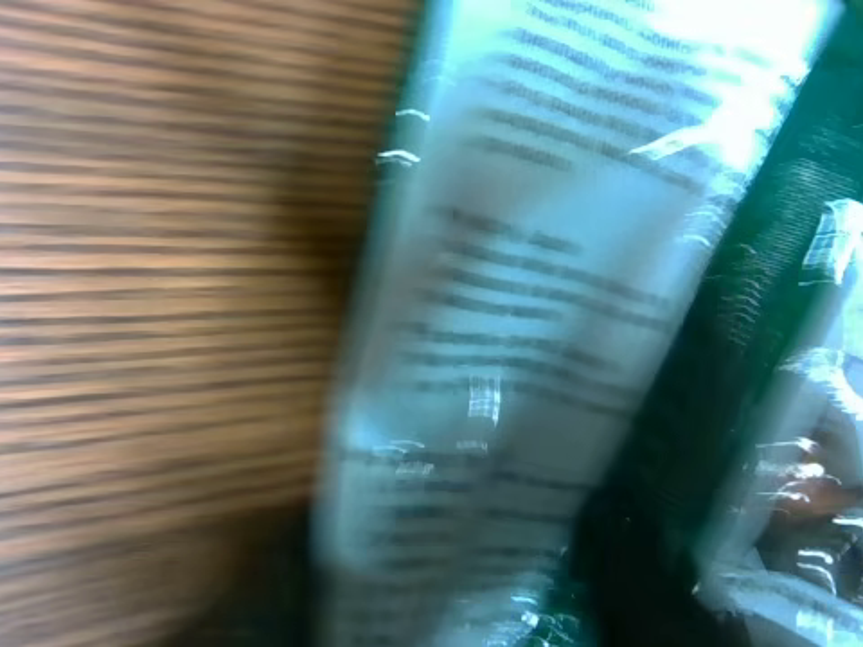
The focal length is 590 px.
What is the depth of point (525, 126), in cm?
7.8
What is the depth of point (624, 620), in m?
0.061
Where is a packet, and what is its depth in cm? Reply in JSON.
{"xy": [590, 110], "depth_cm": 7.9}
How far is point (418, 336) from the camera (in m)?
0.082
